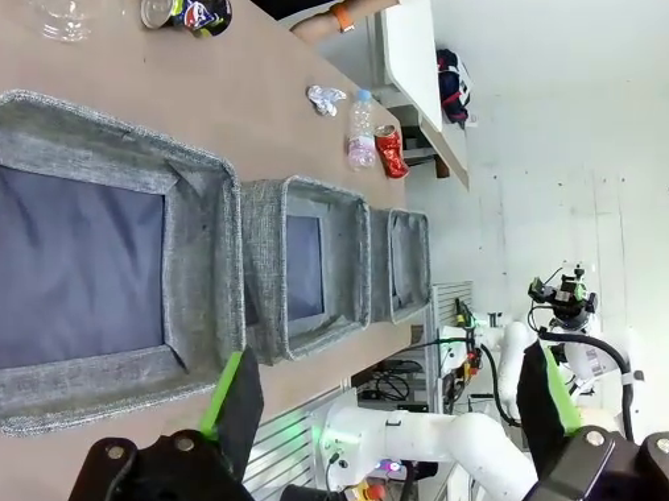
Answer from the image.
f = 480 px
In terms of distance from the camera, by what margin does the spot at pixel column 595, row 166 exceed the spot at pixel column 653, row 49? Answer in a sentence.
The spot at pixel column 595, row 166 sits deeper in the scene than the spot at pixel column 653, row 49, by 0.88 metres.
In terms of distance from the camera, by what margin does the spot at pixel column 616, row 178 exceed the spot at pixel column 598, row 44? Answer in a sentence.
The spot at pixel column 616, row 178 sits deeper in the scene than the spot at pixel column 598, row 44, by 0.77 metres.
In terms of distance from the camera, by what margin does the spot at pixel column 575, row 203 exceed the spot at pixel column 100, row 128? Answer in a sentence.
The spot at pixel column 575, row 203 sits deeper in the scene than the spot at pixel column 100, row 128, by 3.11 metres.
How far off is the spot at pixel column 623, row 313 from whoever took this picture? Answer in a sentence.
The spot at pixel column 623, row 313 appears at a camera distance of 3.26 metres.
